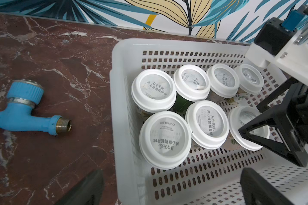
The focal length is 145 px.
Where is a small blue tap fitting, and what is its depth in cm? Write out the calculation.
Position in the image: (19, 111)
Endpoints: (19, 80), (21, 131)
Size in pixels = sqrt((21 - 19)^2 + (131 - 80)^2) = 51 px
Physical size: about 7.1 cm
Distance = focal length * physical size / size in pixels = 145 * 7.1 / 51 = 20.2 cm
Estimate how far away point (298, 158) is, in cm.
15.8
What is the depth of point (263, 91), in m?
0.34
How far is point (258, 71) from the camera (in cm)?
33.1
